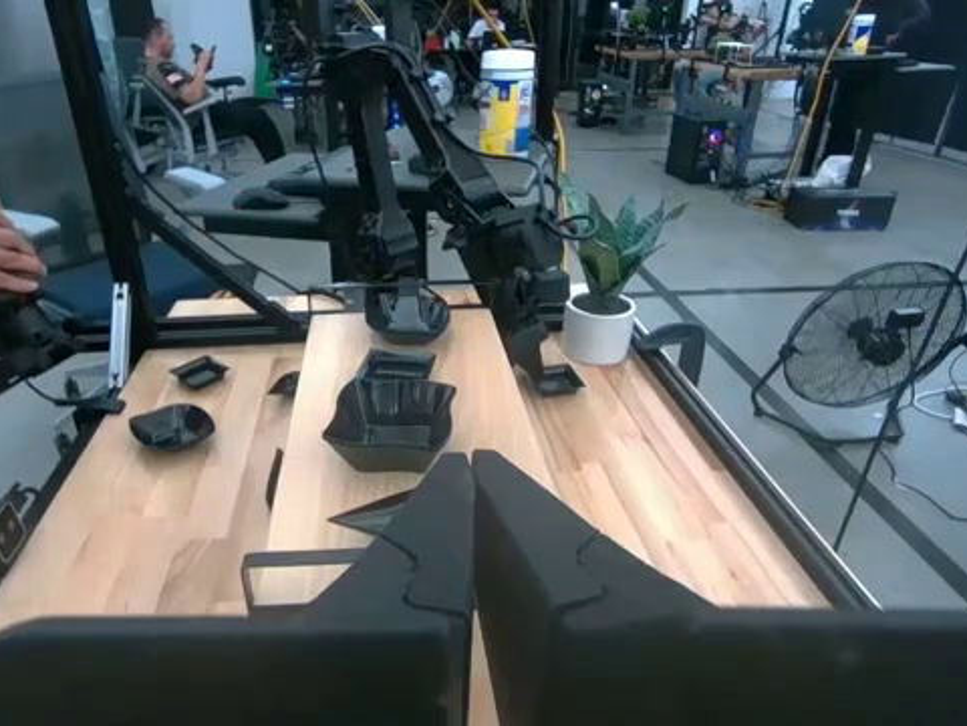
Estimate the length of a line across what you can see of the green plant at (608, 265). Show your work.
Physical span ≈ 14.9 cm
Endpoints: (598, 314), (622, 205)
Span in pixels = √((622 - 598)² + (314 - 205)²) = 112 px
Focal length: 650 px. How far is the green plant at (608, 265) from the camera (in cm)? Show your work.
Distance from the camera = focal length × physical span / span in pixels = 650 × 14.9 / 112 = 86.5 cm
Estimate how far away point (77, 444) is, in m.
0.76
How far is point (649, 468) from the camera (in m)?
0.71
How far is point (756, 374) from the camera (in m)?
2.53
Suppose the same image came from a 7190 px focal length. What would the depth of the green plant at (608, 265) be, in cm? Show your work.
Distance from the camera = focal length × physical span / span in pixels = 7190 × 14.9 / 112 = 956.5 cm
